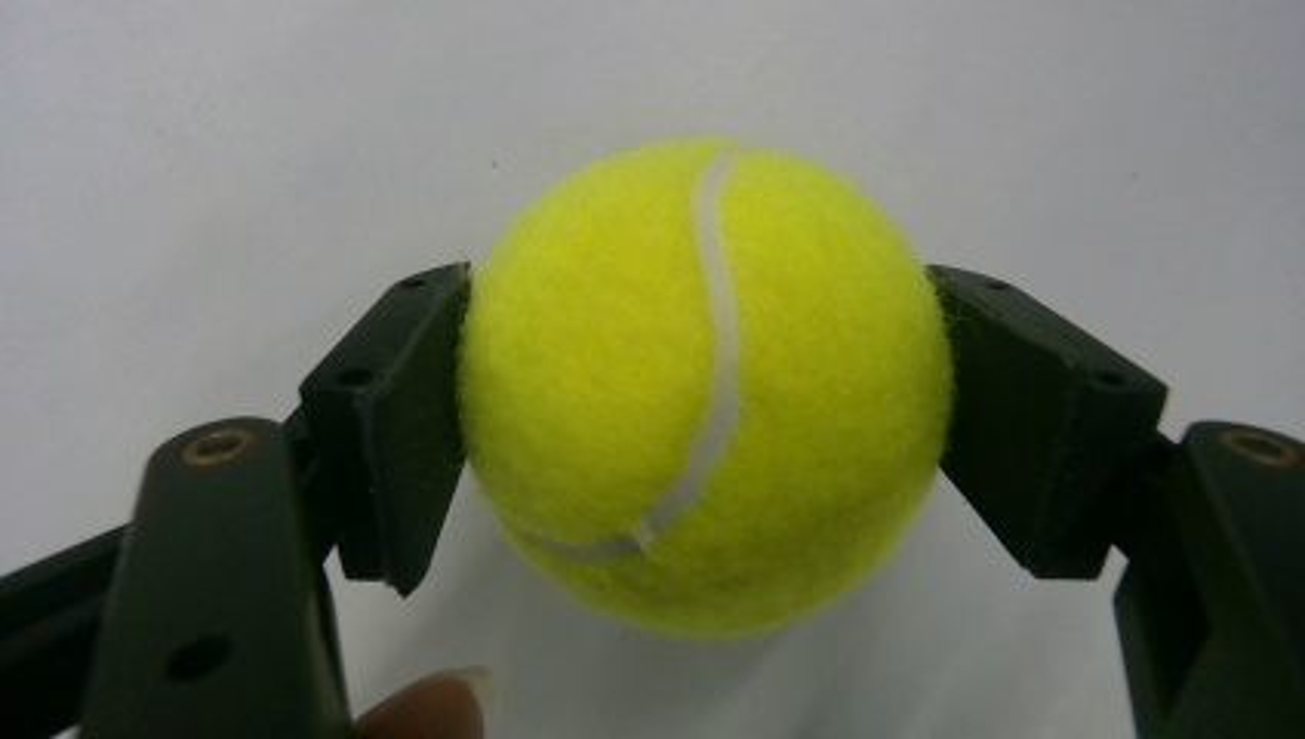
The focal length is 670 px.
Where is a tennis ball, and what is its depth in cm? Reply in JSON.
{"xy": [703, 371], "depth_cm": 7.9}
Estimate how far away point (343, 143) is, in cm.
14.4
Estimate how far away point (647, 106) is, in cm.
15.0
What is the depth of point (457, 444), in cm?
9.9
